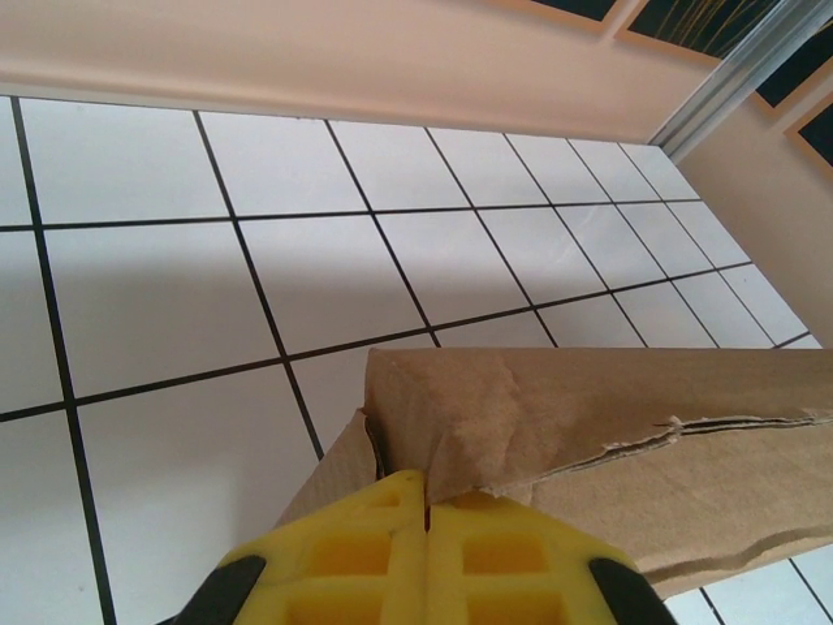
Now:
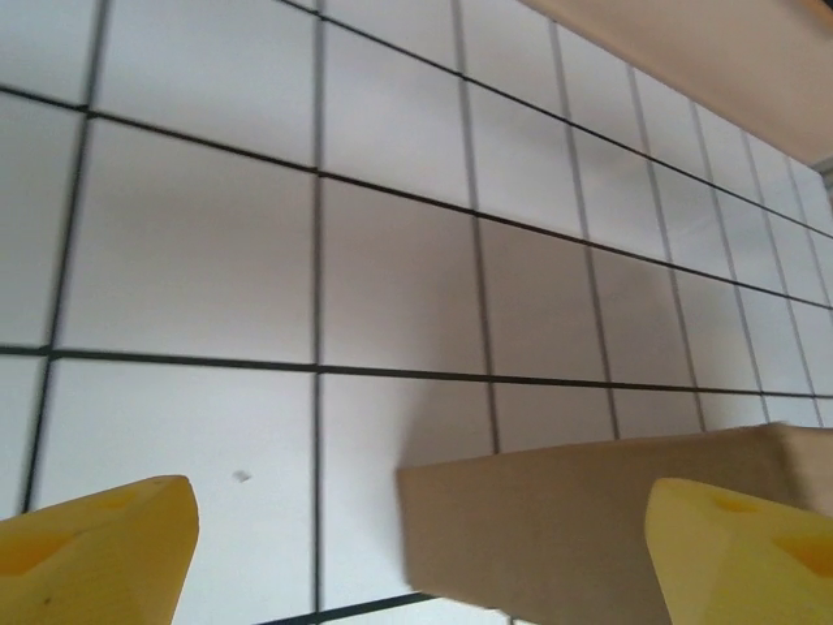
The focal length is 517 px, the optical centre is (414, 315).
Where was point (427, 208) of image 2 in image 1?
[226, 379]
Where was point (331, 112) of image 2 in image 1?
[78, 326]
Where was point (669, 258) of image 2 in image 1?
[529, 300]
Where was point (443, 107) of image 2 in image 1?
[220, 260]
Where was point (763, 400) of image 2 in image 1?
hidden
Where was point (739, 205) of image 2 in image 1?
[587, 211]
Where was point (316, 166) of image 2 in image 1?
[71, 394]
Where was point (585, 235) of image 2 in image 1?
[426, 320]
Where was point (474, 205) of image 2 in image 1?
[284, 349]
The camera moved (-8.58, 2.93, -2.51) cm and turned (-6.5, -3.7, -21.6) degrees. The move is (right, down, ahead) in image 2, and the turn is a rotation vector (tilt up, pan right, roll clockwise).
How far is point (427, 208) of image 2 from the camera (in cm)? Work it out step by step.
Match in image 1: (226, 379)
Lens distortion: small
Corrected for the turn = (226, 379) rotated by (6.5, 3.7, 21.6) degrees = (263, 255)
Parallax in x = 263 - 427 = -164 px
Pixels from centre = 263 - 414 = -151 px
Depth = (focal length · move right - pixels from centre · move ahead) / parallax = (517 · (-8.58) - (-151) · (-2.51)) / (-164) = (-4435.86 - 379.01) / (-164) = -4814.87 / (-164) = 29.4 cm
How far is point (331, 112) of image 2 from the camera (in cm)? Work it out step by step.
Match in image 1: (78, 326)
Lens distortion: small
Corrected for the turn = (78, 326) rotated by (6.5, 3.7, 21.6) degrees = (147, 153)
Parallax in x = 147 - 331 = -184 px
Pixels from centre = 147 - 414 = -267 px
Depth = (focal length · move right - pixels from centre · move ahead) / parallax = (517 · (-8.58) - (-267) · (-2.51)) / (-184) = (-4435.86 - 670.17) / (-184) = -5106.03 / (-184) = 27.8 cm
